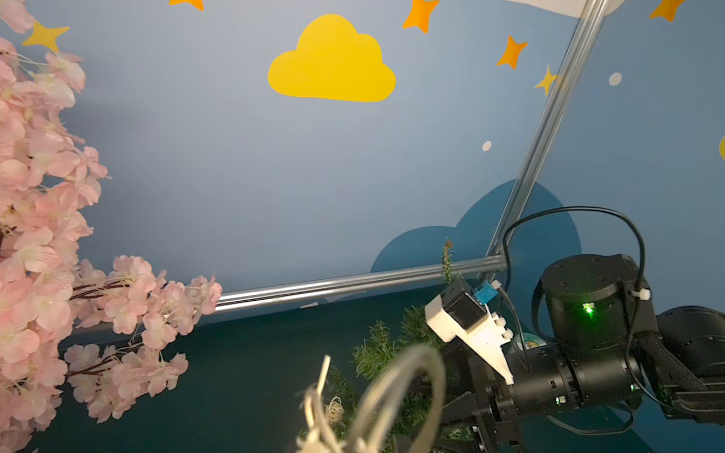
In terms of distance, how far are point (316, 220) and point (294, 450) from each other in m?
0.750

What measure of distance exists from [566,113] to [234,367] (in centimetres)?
92.2

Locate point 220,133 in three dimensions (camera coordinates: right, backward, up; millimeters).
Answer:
(-253, -635, 152)

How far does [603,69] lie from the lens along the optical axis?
2.708ft

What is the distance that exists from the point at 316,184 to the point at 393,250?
12.21 inches

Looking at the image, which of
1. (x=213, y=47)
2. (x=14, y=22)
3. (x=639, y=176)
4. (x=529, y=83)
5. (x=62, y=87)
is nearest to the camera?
(x=14, y=22)

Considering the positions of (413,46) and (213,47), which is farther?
(413,46)

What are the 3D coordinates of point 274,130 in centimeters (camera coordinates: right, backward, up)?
(-16.7, -67.6, 16.6)

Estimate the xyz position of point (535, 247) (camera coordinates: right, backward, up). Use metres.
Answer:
(0.462, -1.003, -0.056)

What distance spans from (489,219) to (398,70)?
52.9 cm

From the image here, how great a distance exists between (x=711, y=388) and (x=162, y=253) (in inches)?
31.03

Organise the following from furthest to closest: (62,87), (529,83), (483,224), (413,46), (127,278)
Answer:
(483,224) > (529,83) > (413,46) > (127,278) > (62,87)

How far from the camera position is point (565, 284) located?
1.067 feet

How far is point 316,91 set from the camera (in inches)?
26.58

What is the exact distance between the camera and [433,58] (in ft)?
2.435

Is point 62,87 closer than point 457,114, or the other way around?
point 62,87

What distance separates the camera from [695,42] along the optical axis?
0.688 metres

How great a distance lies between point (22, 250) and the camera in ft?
0.775

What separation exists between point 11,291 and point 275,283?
635mm

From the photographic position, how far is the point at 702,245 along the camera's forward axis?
0.699 m

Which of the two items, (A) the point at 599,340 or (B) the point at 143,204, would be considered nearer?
(A) the point at 599,340

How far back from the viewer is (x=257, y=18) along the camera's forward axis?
571mm

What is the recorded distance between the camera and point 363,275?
0.946 metres
